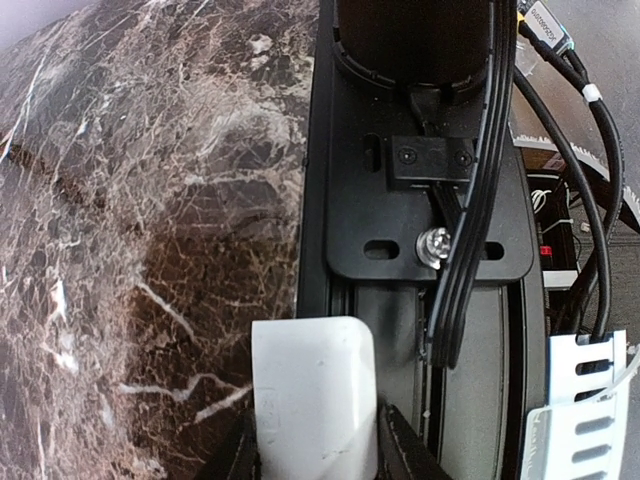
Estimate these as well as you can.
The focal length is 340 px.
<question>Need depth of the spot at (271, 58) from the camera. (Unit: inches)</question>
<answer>It's 5.9 inches away.</answer>
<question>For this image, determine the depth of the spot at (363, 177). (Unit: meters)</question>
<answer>0.112 meters.</answer>
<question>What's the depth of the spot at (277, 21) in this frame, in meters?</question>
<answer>Maybe 0.159 meters.</answer>
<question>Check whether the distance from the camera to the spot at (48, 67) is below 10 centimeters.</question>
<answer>no</answer>
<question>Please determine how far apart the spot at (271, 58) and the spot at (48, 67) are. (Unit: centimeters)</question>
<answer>That's roughly 19.7 centimeters.</answer>
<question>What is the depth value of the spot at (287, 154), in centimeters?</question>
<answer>Roughly 13.0 centimeters.</answer>
